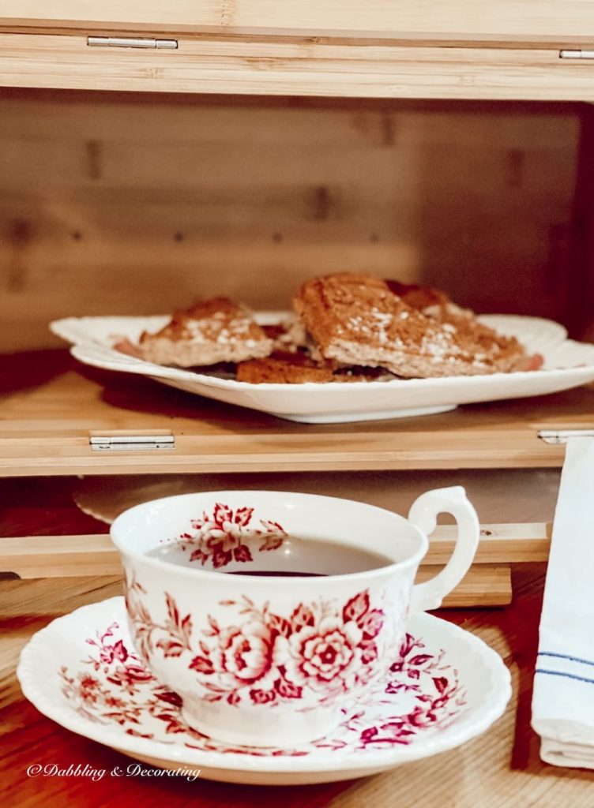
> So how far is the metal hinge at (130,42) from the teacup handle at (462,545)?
approximately 22.3 cm
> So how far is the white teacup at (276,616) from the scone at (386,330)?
approximately 21.7 cm
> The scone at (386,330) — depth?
approximately 64.2 cm
